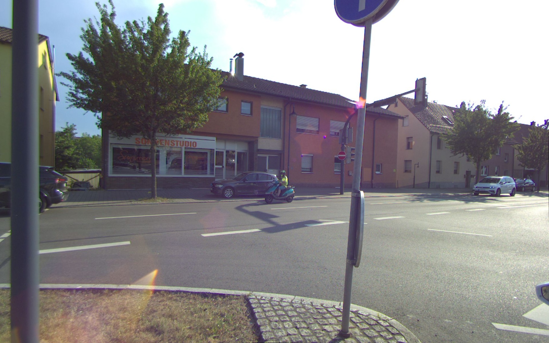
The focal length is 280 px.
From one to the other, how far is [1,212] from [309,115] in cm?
1954

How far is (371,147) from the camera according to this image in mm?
27253

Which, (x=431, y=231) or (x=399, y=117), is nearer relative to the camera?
(x=431, y=231)

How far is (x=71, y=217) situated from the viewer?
809cm

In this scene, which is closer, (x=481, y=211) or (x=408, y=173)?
(x=481, y=211)

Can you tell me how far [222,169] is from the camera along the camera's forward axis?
828 inches

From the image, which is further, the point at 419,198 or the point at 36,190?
the point at 419,198

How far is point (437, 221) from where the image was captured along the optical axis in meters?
8.96

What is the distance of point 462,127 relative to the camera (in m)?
26.4

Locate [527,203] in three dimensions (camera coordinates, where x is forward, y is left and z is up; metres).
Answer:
(15.32, -13.67, -1.57)

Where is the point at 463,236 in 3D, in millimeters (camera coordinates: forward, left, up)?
(6832, -4531, -1465)

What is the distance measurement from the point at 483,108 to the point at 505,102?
6.54ft

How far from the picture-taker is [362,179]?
2677 centimetres

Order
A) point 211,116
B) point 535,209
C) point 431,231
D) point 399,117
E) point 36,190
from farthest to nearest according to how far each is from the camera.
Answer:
1. point 399,117
2. point 211,116
3. point 535,209
4. point 36,190
5. point 431,231

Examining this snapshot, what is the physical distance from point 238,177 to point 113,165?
304 inches

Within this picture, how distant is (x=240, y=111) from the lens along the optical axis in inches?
806

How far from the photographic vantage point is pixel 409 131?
32.9m

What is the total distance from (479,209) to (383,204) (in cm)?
390

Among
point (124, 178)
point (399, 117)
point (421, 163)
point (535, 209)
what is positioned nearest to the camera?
point (535, 209)

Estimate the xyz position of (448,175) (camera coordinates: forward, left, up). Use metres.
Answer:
(32.95, -20.14, -0.27)

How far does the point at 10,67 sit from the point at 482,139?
33.6 m

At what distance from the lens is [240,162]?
23.0 m

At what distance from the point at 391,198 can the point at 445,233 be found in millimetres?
10071
